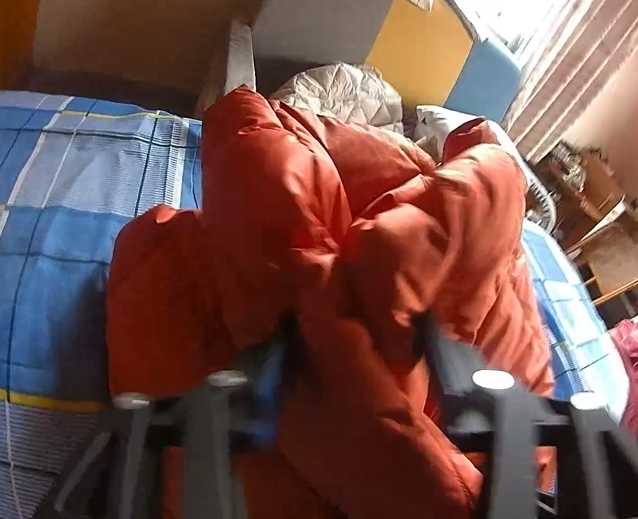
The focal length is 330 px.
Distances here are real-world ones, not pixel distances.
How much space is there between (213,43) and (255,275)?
3.838 ft

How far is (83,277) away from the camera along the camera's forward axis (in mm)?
204

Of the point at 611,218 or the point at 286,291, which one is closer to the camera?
the point at 286,291

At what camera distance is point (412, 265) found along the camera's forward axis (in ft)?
0.36

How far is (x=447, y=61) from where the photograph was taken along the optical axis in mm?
956

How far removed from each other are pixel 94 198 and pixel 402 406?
285 mm

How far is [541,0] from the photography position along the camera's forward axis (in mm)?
894

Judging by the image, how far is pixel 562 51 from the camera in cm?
96.9

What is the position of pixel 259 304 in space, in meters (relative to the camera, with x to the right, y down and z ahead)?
(-0.023, 0.017, 0.128)

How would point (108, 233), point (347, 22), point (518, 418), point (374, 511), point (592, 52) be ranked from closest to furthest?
point (518, 418) → point (374, 511) → point (108, 233) → point (347, 22) → point (592, 52)

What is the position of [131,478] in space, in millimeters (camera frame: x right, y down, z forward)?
(-39, 44, 48)

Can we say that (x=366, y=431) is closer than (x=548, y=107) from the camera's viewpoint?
Yes

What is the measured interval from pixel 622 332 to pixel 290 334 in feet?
4.34

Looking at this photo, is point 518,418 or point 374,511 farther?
point 374,511

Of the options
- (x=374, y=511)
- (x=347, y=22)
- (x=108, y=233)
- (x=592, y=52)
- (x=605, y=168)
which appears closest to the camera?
(x=374, y=511)

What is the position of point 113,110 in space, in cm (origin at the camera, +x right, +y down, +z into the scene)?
(-24.9, -16.8, 31.2)

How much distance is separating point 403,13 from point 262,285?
1.06 m

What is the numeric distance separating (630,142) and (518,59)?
165.7cm

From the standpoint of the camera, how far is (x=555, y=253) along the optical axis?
27.74 inches

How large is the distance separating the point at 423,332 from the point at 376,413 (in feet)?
0.10

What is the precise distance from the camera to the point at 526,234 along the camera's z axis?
26.03 inches

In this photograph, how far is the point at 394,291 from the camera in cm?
10.7

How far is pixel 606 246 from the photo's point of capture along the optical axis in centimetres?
122.7
